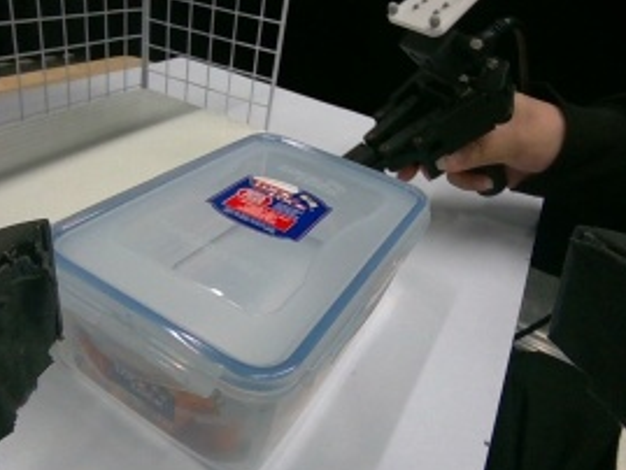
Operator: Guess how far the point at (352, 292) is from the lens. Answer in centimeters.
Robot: 21.0 centimeters
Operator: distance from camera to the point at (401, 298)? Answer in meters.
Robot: 0.328 meters
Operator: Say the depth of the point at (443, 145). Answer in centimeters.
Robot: 33.7 centimeters
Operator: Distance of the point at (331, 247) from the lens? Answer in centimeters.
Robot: 23.4 centimeters
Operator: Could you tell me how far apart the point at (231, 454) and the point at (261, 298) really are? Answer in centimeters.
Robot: 6.0 centimeters
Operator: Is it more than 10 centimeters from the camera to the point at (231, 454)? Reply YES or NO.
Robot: YES
